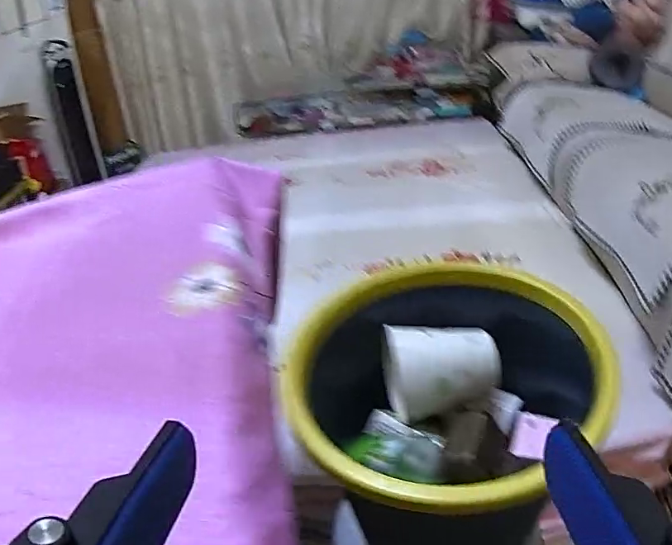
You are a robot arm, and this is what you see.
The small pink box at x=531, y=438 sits 36.1 centimetres from the camera.
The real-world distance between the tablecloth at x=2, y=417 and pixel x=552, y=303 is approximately 41.5 centimetres.
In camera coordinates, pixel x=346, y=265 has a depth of 139.4 centimetres.
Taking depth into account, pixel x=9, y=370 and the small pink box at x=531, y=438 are 40.3 centimetres apart.
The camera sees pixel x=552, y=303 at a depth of 37.9 centimetres.
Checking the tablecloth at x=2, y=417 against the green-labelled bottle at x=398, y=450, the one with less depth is the tablecloth.
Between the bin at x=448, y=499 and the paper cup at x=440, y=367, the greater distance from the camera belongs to the paper cup.
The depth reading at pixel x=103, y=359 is 31.7 centimetres.
